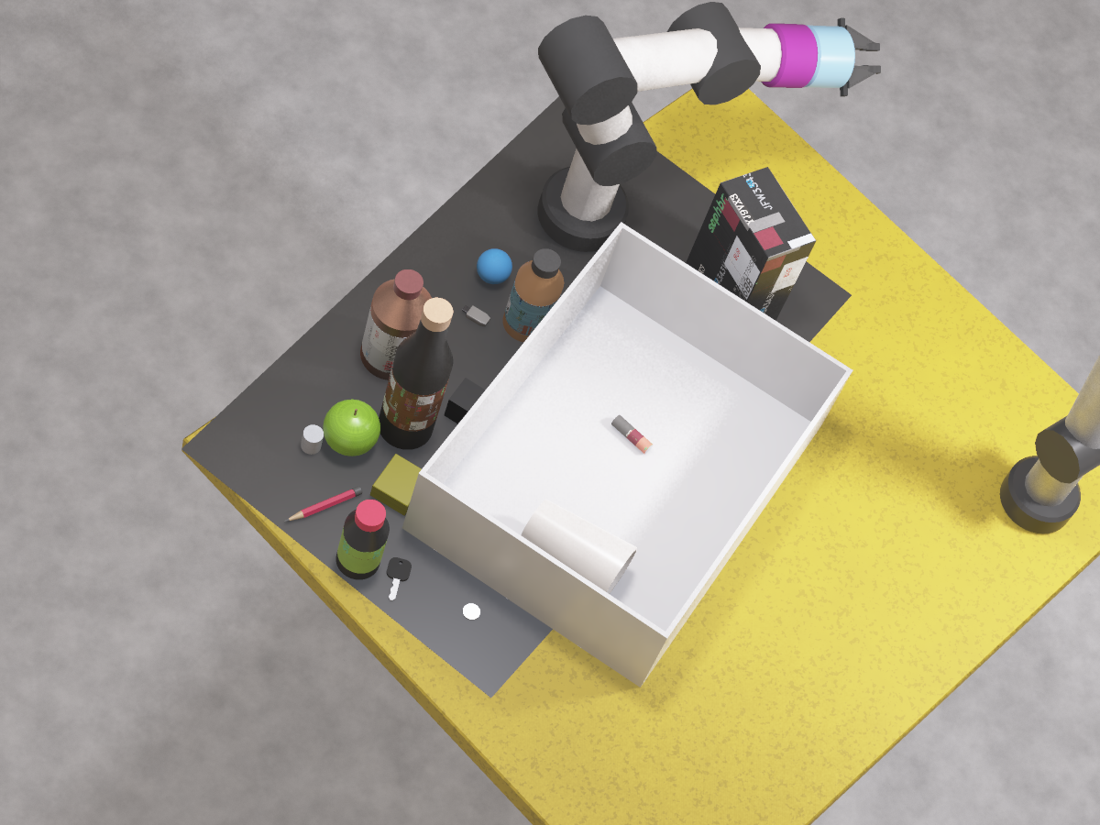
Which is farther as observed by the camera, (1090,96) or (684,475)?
(1090,96)

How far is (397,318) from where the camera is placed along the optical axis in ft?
8.39

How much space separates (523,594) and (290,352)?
1.248ft

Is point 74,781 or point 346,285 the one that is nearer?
point 74,781

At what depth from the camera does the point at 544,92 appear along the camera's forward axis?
4.08 m

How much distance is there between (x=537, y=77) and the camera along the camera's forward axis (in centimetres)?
409.9

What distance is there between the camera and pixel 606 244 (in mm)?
2648

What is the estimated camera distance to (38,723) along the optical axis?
335.5 cm

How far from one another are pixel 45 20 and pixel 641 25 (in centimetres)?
100.6

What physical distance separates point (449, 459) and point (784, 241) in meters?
0.44

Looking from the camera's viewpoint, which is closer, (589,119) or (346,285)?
(589,119)

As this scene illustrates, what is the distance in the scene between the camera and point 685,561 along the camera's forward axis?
2.60 metres

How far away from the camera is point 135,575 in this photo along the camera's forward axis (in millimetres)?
3495

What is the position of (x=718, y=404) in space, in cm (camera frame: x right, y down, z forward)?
(18.7, -0.9, 271.2)

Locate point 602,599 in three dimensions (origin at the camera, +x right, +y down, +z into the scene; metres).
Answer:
(0.053, 0.187, 2.435)

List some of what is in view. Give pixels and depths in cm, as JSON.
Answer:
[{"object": "coin", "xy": [471, 611], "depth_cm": 252.4}, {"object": "battery", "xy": [632, 434], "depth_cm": 265.5}]

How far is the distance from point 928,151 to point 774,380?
158.1 cm

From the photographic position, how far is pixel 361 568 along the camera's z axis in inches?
98.37
